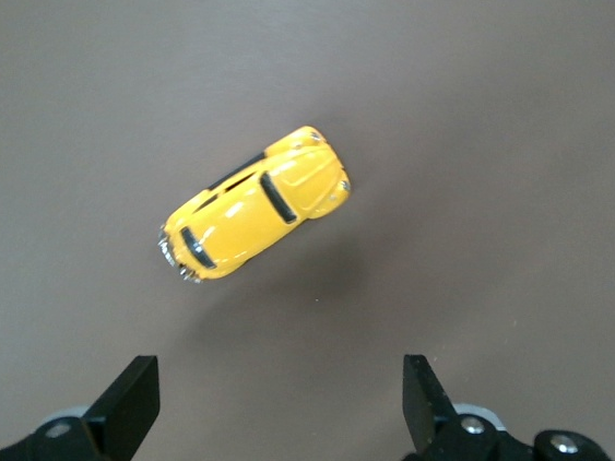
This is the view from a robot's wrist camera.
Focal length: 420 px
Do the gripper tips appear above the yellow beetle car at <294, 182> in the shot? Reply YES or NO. NO.
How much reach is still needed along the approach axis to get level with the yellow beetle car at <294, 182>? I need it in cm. 5.8 cm ahead.
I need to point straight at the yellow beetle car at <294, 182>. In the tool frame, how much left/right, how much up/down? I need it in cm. Move the gripper 0.3 cm right and 6.8 cm up.
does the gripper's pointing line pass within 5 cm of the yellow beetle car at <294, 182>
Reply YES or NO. NO
